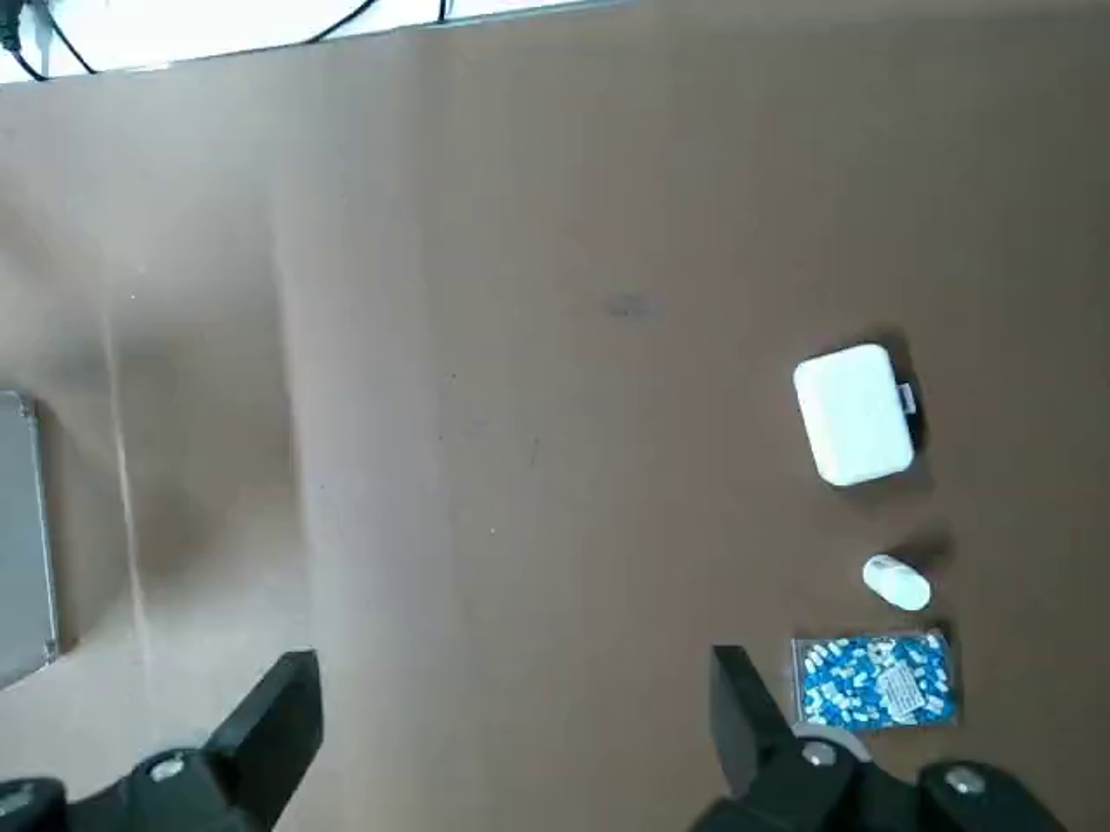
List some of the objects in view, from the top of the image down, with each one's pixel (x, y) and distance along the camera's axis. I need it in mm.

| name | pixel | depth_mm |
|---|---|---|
| white plastic box | [854, 408] | 547 |
| white cylinder | [897, 583] | 535 |
| gray metal box | [28, 611] | 578 |

